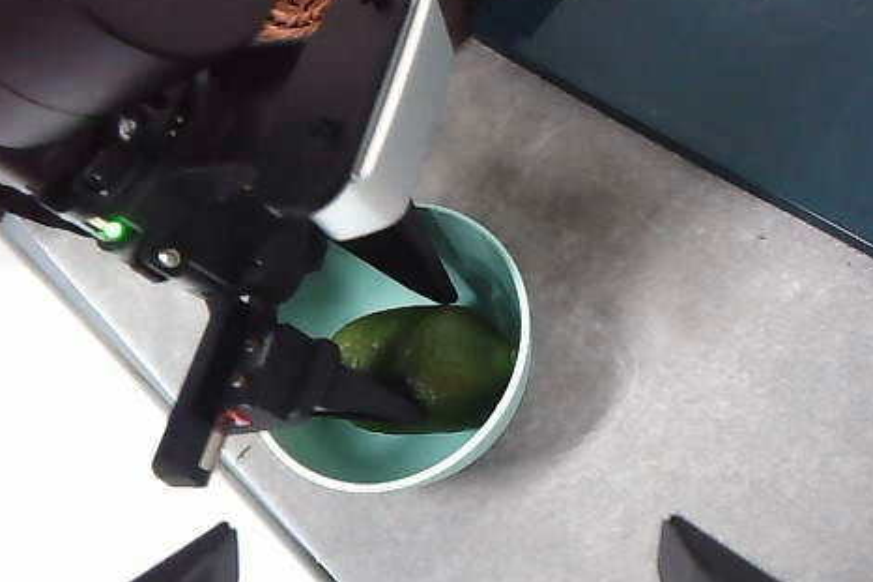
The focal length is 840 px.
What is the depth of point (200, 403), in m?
0.248
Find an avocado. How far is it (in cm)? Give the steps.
Location: (423, 367)
Edges: (423, 305), (429, 430)
Span in pixels = sqrt((429 - 423)**2 + (430 - 305)**2) = 125 px
Actual span ~ 5.0 cm
Distance from the camera = focal length * actual span / span in pixels = 840 * 5.0 / 125 = 33.6 cm
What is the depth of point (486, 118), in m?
0.417
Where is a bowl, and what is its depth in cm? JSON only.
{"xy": [501, 281], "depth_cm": 33.4}
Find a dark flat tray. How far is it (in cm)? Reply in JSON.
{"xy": [769, 66], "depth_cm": 37.2}
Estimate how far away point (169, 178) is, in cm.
22.6
